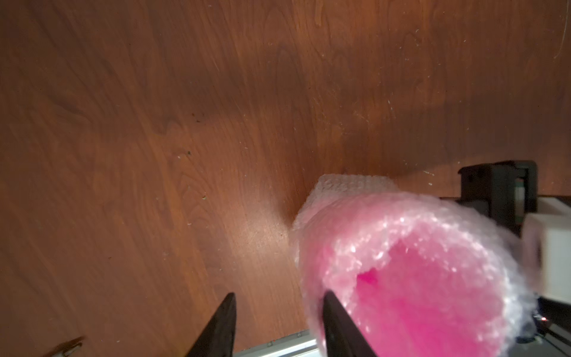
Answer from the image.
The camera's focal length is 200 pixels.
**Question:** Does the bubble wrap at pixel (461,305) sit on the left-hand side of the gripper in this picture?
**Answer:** No

